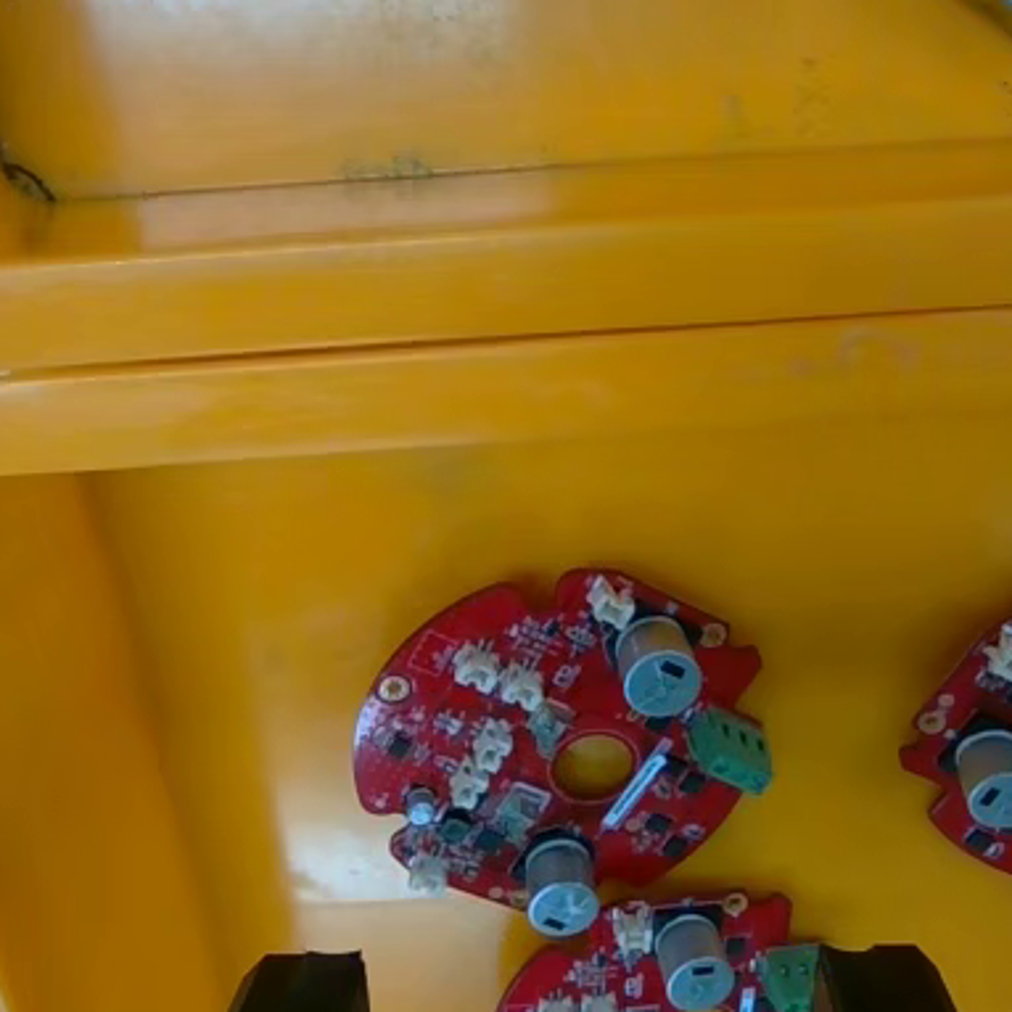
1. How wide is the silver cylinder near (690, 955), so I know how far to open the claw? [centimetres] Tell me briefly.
For the silver cylinder near (690, 955), the width is 1.5 centimetres.
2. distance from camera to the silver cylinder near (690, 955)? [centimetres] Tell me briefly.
From the viewpoint of this photo, the silver cylinder near (690, 955) is 23.8 centimetres away.
